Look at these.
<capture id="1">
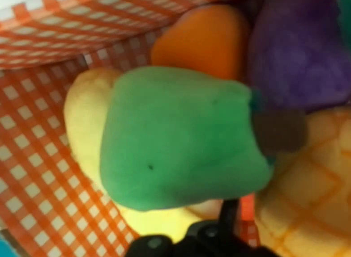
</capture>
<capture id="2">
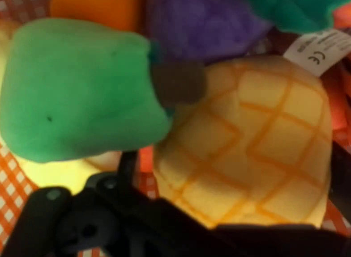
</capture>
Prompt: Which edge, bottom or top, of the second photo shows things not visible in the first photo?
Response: bottom

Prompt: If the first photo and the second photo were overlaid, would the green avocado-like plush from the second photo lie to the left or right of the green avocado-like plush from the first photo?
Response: left

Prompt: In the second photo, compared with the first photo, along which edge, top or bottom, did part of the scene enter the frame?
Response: bottom

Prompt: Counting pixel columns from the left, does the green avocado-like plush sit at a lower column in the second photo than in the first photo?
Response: yes

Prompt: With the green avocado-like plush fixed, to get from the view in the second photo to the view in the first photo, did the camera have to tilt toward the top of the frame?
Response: yes

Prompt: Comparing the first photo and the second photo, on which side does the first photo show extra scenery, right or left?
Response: left

